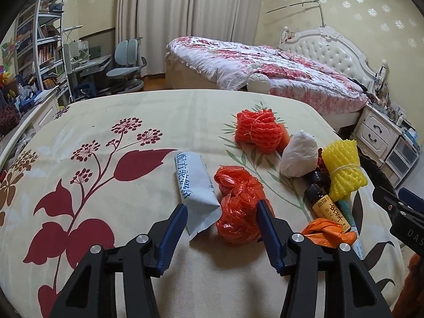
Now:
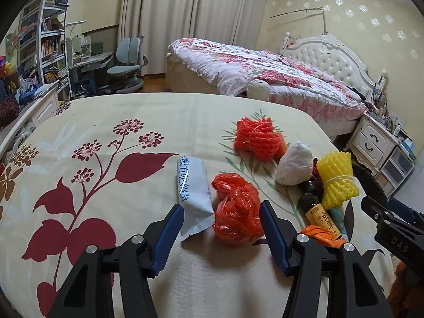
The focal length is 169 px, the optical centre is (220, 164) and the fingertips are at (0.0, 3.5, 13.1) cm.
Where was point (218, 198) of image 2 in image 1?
[222, 193]
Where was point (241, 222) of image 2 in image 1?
[246, 221]
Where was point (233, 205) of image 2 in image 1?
[238, 202]
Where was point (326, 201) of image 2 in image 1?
[333, 192]
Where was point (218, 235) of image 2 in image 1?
[221, 234]
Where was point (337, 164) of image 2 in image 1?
[343, 152]
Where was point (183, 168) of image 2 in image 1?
[181, 164]
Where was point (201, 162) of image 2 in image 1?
[200, 157]
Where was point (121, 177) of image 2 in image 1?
[120, 175]
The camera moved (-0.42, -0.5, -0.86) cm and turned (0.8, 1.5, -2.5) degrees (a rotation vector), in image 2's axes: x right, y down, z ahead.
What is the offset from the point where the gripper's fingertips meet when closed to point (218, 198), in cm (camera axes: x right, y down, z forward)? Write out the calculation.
Same point in image 1: (222, 193)
Lens distortion: small
With the camera's turn undone = (222, 193) rotated by (-0.8, -1.5, 2.5) degrees = (216, 195)
Parallax in y = 195 - 198 = -3 px, too small to triangulate
Depth ≈ 15.5 cm
Right of the camera = (x - centre x) * depth / focal length = (218 - 220) * 15.5 / 169 = -0.2 cm
Down from the camera = (y - centre y) * depth / focal length = (198 - 164) * 15.5 / 169 = 3.1 cm
From the fingertips = (right, down, depth) - fingertips = (-0.2, 3.1, 15.5) - (0.0, 3.5, 13.1) = (-0.2, -0.4, 2.4) cm
Between the fingers? no
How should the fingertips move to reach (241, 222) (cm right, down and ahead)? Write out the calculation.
Same point in image 1: (246, 221)
Lens distortion: small
With the camera's turn undone = (246, 221) rotated by (-0.8, -1.5, 2.5) degrees = (239, 224)
Parallax in x = 239 - 241 = -2 px, too small to triangulate
Depth ≈ 12.6 cm
Right of the camera ≈ 1.7 cm
Down from the camera ≈ 4.6 cm
From the fingertips = (right, down, depth) - fingertips = (1.7, 4.6, 12.6) - (0.0, 3.5, 13.1) = (1.7, 1.1, -0.5) cm
Between the fingers? yes
